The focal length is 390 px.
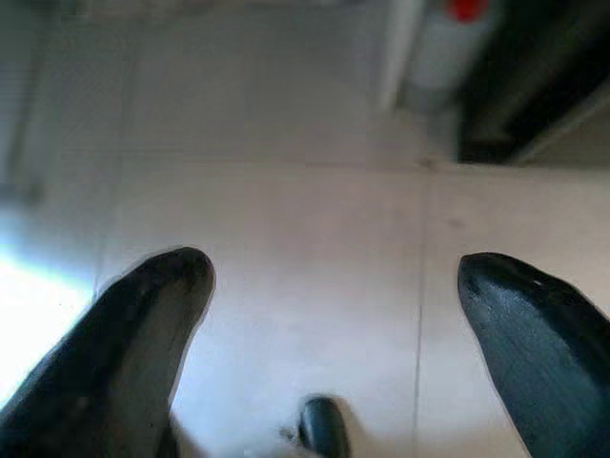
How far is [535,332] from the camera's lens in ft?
0.231

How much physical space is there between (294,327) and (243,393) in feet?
0.451

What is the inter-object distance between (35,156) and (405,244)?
2.530 feet

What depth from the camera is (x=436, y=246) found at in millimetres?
706

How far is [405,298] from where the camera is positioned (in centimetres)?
67.9

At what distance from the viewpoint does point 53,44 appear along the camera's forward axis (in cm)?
84.8

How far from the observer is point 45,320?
69.9cm

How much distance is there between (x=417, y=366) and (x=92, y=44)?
93.5 cm

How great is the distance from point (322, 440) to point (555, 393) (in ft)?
2.009

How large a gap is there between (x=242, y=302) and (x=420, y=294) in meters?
0.315

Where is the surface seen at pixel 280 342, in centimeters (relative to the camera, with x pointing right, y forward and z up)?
(-4.1, 66.7, -20.1)

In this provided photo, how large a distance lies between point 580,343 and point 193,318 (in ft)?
0.266

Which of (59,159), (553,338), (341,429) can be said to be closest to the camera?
(553,338)

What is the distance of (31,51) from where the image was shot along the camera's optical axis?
2.782 ft

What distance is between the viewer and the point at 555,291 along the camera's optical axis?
71 mm

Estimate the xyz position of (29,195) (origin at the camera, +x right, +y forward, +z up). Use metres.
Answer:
(-0.553, 0.774, 0.061)

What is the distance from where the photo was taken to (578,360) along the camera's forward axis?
2.41 inches

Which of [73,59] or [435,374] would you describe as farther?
[73,59]

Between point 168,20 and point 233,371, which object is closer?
point 233,371

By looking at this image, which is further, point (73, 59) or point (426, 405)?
point (73, 59)

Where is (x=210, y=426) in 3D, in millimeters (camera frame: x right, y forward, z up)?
(-157, 645, -337)

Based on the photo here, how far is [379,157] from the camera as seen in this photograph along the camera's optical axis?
0.762 meters

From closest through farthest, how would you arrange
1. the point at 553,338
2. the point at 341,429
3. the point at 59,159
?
1. the point at 553,338
2. the point at 341,429
3. the point at 59,159
